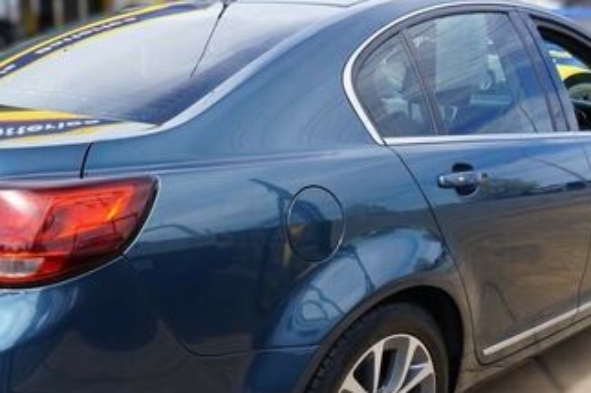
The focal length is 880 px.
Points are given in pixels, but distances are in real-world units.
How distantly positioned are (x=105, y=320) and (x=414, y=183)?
3.25 feet

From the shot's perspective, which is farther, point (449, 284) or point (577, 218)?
point (577, 218)

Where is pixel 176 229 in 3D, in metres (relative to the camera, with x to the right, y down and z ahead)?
(-0.25, 0.07, 1.84)

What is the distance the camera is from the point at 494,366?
2.87m

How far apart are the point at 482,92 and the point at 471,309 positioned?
0.71 metres

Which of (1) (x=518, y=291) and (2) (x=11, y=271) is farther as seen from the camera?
(1) (x=518, y=291)

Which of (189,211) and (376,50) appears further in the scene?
(376,50)

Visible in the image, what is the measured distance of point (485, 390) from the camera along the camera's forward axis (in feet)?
11.7

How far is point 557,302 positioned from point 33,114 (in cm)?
189

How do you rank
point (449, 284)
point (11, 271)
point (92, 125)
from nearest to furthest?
1. point (11, 271)
2. point (92, 125)
3. point (449, 284)

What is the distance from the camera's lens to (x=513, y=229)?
2744 millimetres

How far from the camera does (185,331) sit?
1857mm

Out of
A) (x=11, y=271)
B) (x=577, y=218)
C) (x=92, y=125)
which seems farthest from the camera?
(x=577, y=218)

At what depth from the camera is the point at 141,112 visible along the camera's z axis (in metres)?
2.11

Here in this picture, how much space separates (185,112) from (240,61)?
0.93ft

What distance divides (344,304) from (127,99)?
75 centimetres

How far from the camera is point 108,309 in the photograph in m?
1.75

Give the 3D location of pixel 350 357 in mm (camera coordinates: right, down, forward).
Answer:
(136, 401, 2187)

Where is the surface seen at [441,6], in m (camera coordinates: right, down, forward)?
(0.45, -0.59, 2.84)

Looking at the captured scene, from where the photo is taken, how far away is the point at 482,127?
9.16ft

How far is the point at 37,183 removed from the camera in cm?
175

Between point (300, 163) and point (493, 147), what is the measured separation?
0.86m

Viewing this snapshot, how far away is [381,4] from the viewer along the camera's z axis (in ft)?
8.74
